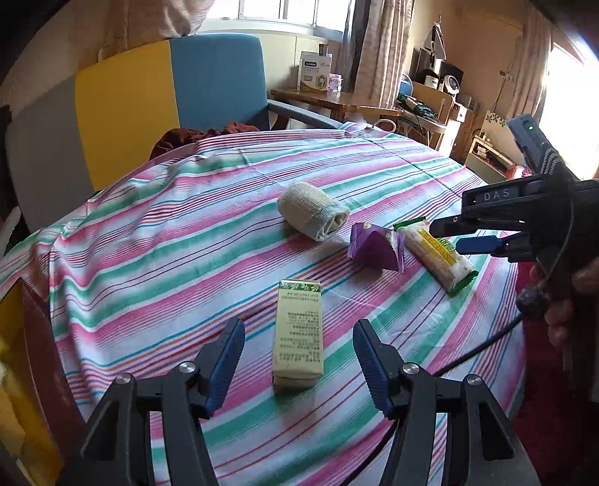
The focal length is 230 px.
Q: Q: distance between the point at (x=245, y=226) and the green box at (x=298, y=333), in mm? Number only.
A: 157
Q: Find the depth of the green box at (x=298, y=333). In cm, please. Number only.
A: 12.0
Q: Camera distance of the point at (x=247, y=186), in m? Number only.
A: 0.300
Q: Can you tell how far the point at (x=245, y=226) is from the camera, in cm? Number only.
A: 24.4
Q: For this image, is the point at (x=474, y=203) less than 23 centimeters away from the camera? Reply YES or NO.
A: YES
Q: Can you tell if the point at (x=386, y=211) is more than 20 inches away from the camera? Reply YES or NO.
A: NO
